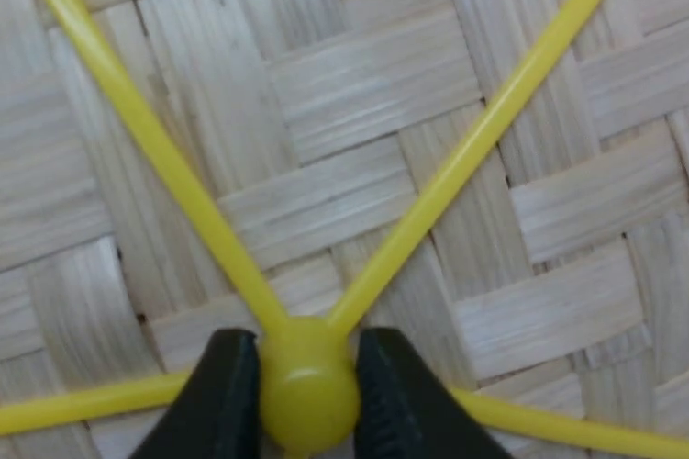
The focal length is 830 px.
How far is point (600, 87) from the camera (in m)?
0.12
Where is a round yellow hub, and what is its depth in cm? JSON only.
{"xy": [307, 365], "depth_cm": 10.8}
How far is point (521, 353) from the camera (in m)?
0.12
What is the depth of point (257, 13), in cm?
11.4
